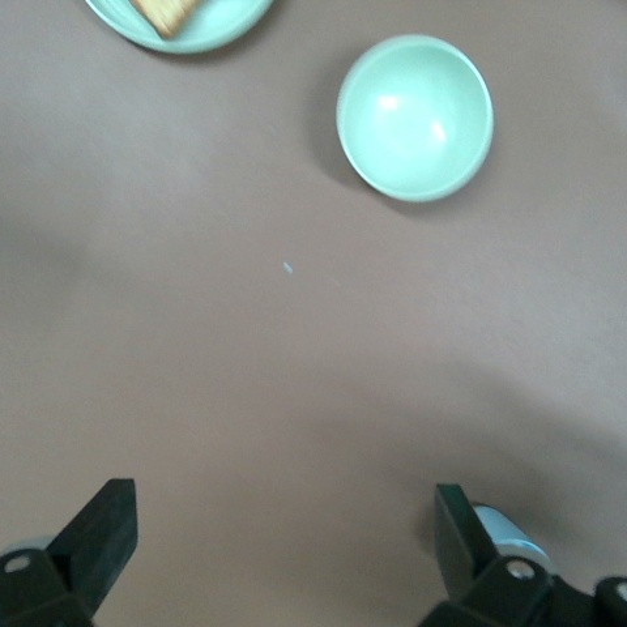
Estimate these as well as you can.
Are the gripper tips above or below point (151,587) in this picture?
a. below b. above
b.
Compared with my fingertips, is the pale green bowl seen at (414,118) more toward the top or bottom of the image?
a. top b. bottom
a.
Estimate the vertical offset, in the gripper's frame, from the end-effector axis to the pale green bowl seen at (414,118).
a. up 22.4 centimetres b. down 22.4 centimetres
a.
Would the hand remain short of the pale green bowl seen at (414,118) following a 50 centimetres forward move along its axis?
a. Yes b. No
b.
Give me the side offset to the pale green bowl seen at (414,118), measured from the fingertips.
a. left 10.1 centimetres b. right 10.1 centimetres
b.
